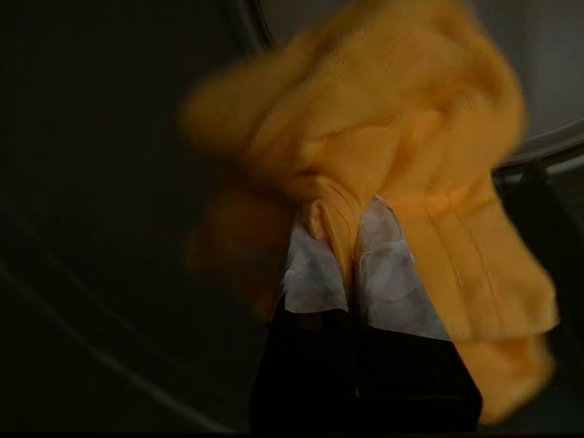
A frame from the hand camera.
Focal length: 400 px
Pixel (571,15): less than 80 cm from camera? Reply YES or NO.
YES

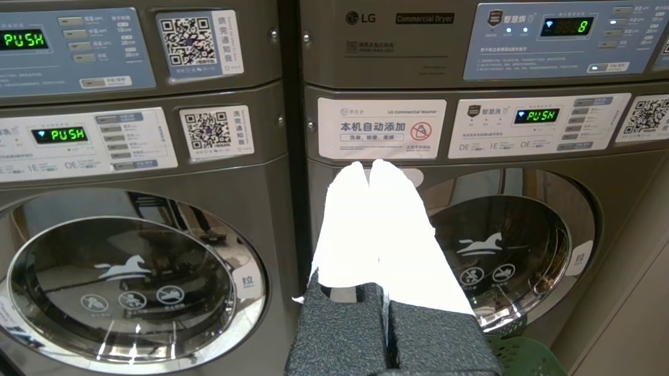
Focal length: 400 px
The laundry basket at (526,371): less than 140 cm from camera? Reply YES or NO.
YES

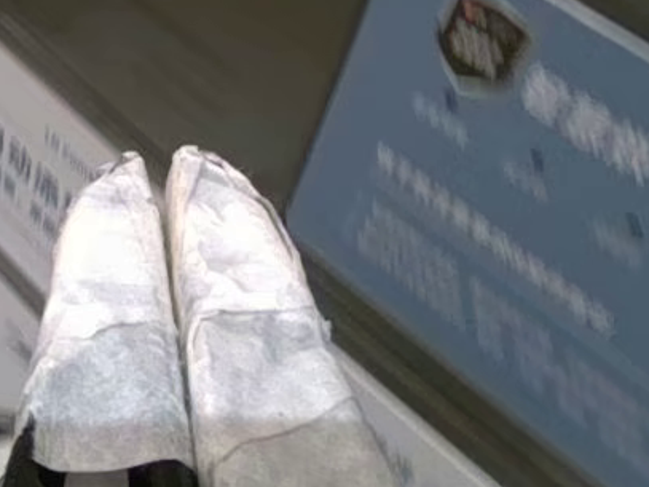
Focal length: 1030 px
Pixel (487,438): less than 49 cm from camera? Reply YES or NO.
YES

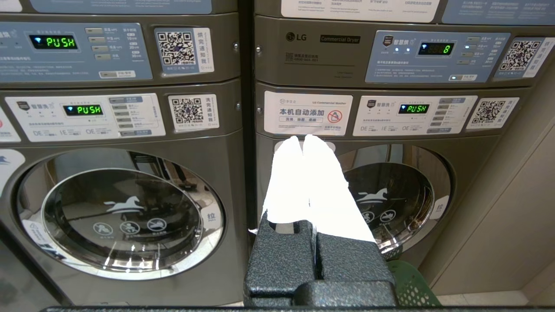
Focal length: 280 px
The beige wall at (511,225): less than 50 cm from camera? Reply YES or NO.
NO

